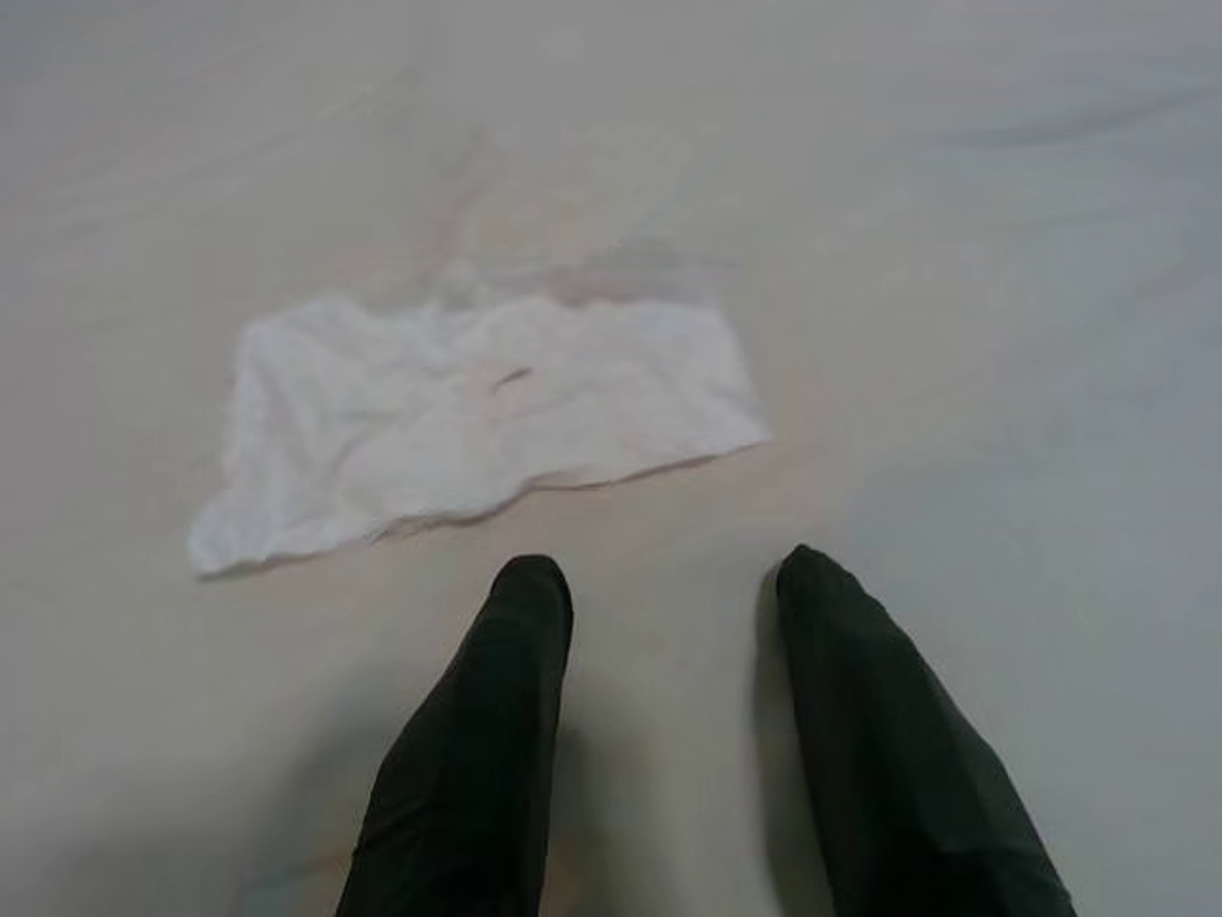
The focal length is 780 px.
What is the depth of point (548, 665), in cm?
8.9
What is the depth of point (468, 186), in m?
0.157
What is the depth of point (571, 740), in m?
0.093
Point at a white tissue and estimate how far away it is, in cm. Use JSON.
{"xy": [468, 421], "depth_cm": 12.0}
